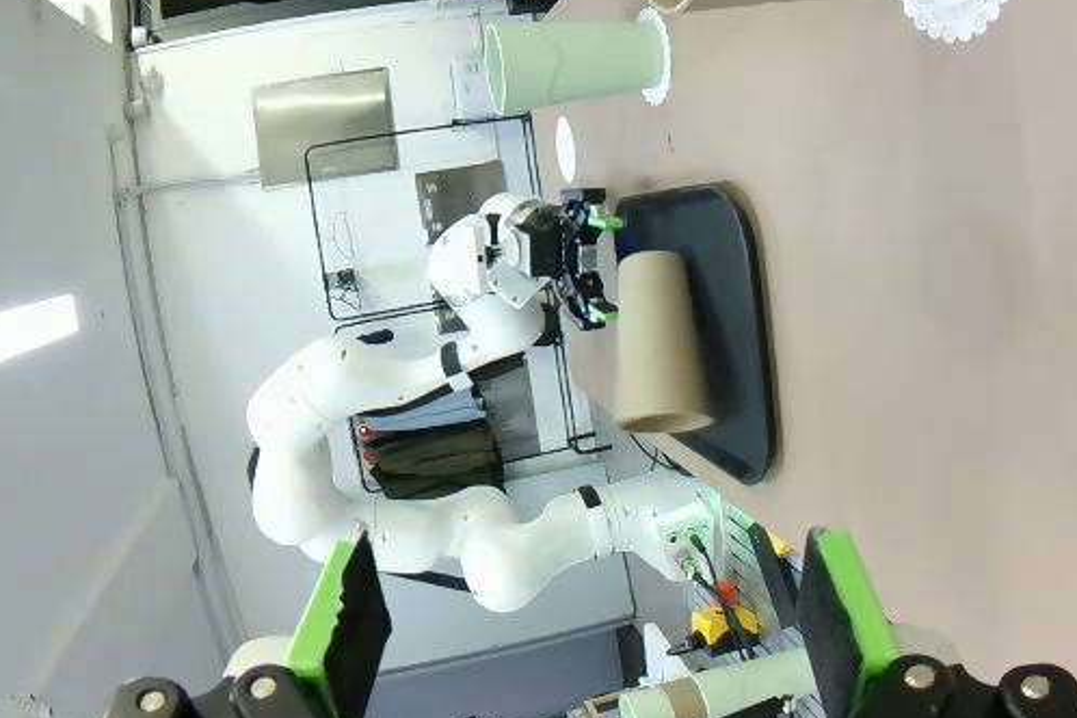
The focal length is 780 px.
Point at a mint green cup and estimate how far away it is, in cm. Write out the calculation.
Position in the image: (543, 63)
Opposite edges: (575, 24), (575, 100)
Size in pixels = 100 - 24 = 76 px
True size ≈ 7.1 cm
Depth = focal length · true size / size in pixels = 780 · 7.1 / 76 = 72.9 cm
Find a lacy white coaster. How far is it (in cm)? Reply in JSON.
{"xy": [963, 16], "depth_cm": 33.6}
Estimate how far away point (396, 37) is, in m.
4.326
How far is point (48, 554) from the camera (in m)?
2.433
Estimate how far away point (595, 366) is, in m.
1.188
